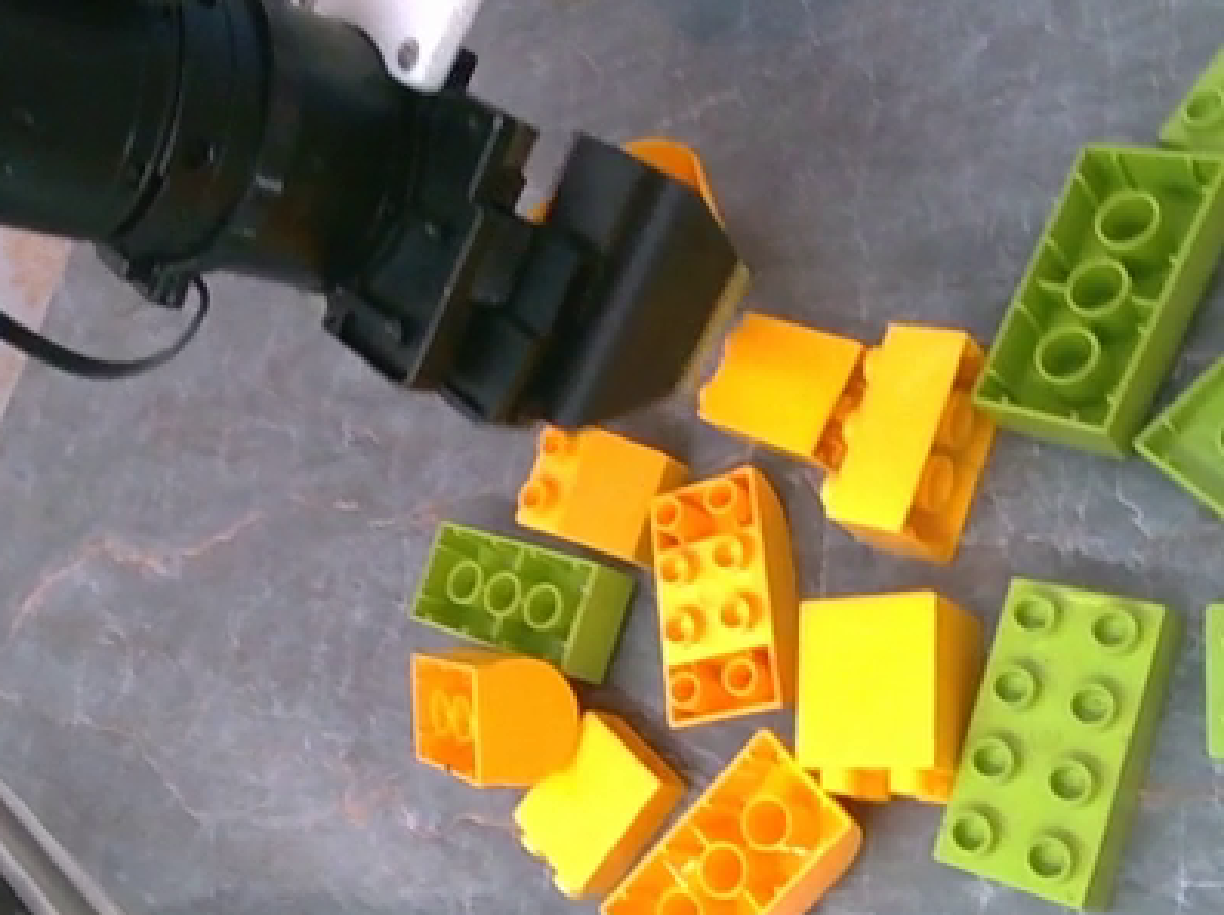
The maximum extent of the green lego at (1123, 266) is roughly 7 centimeters.
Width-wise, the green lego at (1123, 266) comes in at 4 centimeters.
